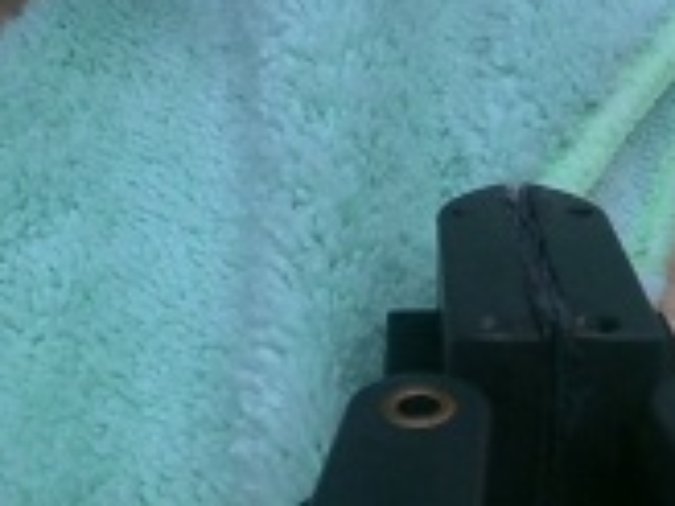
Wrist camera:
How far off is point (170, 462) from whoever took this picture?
About 10 cm.
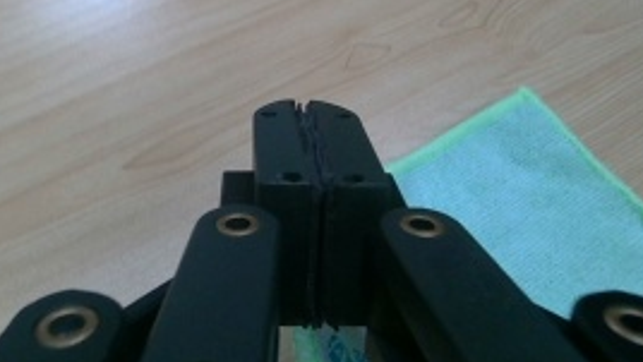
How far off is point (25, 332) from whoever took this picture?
About 6 cm.
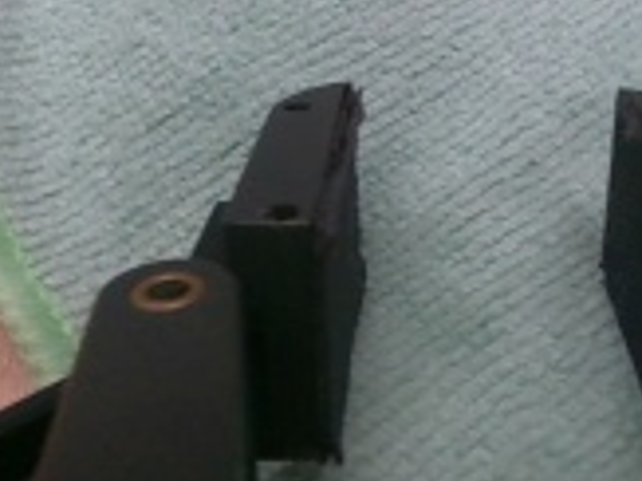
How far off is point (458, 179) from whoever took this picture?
About 10 cm.
